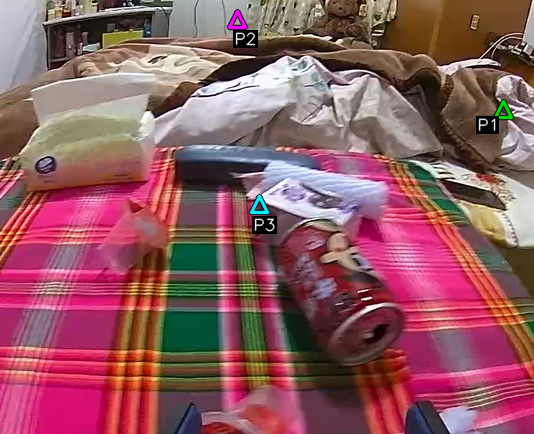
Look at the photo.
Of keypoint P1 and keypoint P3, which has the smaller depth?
Keypoint P3 is closer to the camera.

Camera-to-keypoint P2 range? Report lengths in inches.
Around 95.7 inches.

